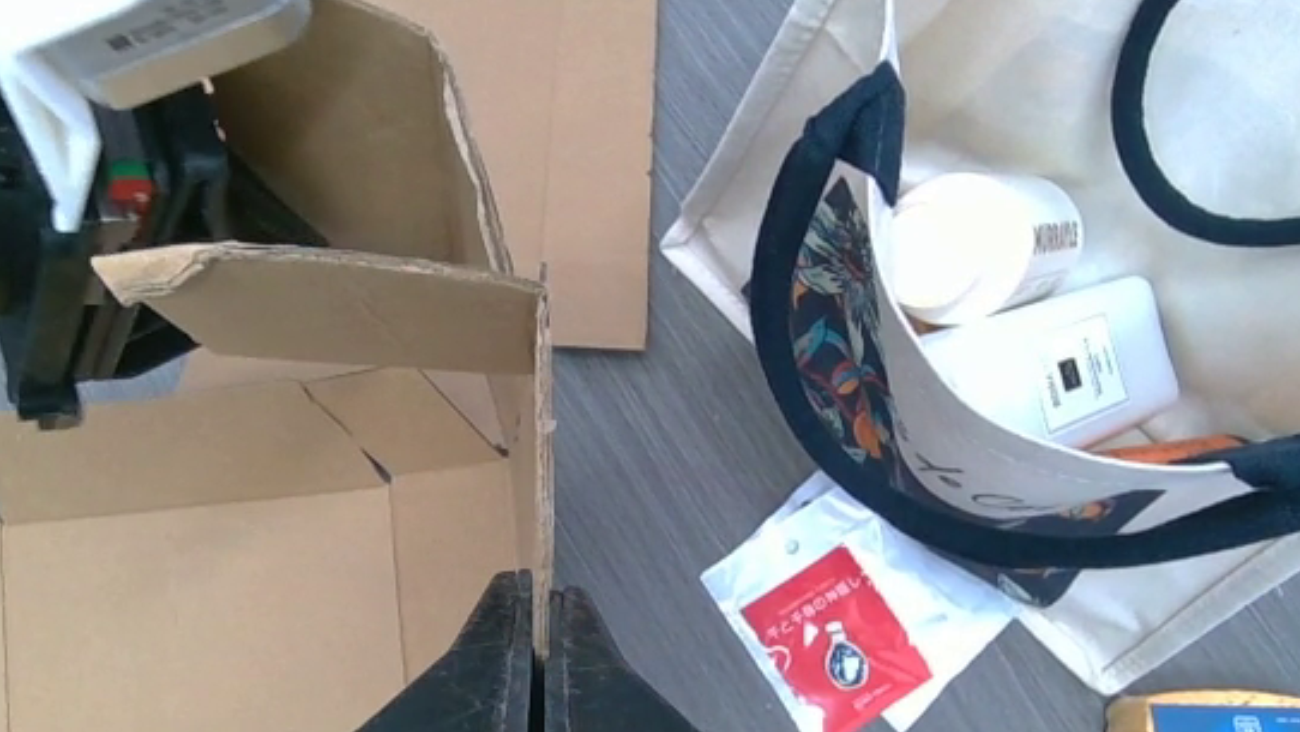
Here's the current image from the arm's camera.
Query: If the robot turns its camera a little to the right, does the box seen at [221, 570] move toward the middle of the view?
(1) yes (2) no
Result: (2)
Query: Where, left or right, would the box seen at [221, 570] be in a top-bottom flipped copy of the picture?
(1) right (2) left
Result: (2)
